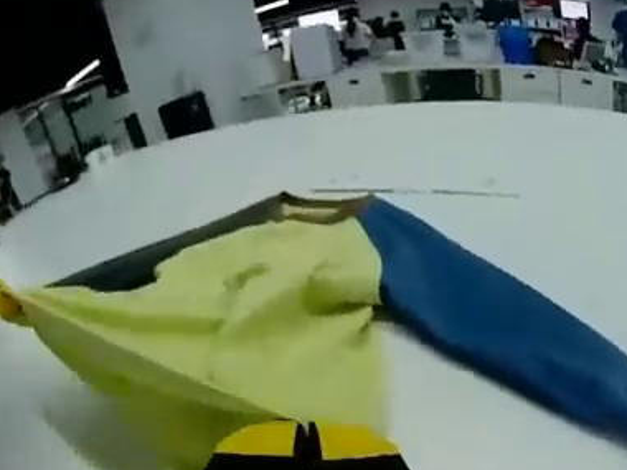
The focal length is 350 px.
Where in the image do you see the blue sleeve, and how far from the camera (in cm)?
(528,347), 19.6 cm

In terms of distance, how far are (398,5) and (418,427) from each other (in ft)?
21.075

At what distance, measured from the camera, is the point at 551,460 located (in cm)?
13.1

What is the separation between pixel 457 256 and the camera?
300 mm

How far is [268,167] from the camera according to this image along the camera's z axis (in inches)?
26.15

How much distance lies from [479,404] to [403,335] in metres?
0.080

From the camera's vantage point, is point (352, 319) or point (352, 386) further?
point (352, 319)

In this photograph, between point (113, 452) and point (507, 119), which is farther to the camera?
point (507, 119)

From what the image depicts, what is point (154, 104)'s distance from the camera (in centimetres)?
295.8

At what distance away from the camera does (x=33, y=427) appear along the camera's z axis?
8.47 inches

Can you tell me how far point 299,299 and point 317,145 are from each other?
1.656ft

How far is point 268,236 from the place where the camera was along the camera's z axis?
391mm

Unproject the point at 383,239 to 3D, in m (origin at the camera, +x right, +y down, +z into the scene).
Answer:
(0.070, 0.004, 0.347)

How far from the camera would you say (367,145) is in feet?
2.137

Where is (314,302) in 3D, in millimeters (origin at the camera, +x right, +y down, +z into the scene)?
(1, 54, 274)

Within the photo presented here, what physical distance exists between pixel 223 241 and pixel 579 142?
2.107 feet

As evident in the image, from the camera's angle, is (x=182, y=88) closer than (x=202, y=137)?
No

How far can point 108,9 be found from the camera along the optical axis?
8.207 feet
